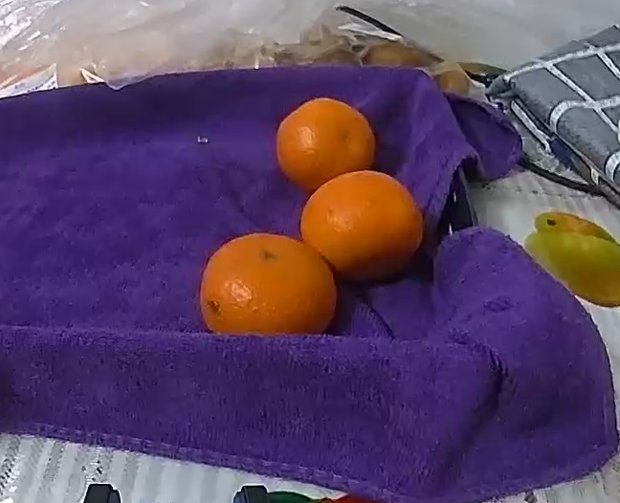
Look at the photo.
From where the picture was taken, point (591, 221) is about 252mm away.
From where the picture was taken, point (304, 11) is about 319mm away.
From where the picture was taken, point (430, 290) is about 197mm away.
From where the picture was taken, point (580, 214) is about 256mm away.
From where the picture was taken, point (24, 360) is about 146mm away.
